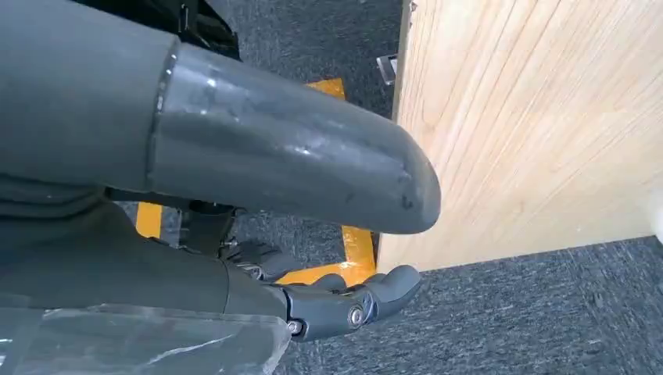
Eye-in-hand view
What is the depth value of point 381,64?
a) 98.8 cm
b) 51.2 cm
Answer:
a) 98.8 cm
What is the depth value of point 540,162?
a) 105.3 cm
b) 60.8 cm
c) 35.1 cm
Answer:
c) 35.1 cm
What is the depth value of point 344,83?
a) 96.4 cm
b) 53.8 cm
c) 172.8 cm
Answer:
a) 96.4 cm
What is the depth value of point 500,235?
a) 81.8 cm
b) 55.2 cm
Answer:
b) 55.2 cm
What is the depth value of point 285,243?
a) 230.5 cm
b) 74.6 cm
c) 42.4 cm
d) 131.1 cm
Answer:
b) 74.6 cm
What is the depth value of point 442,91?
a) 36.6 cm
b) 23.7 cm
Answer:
b) 23.7 cm
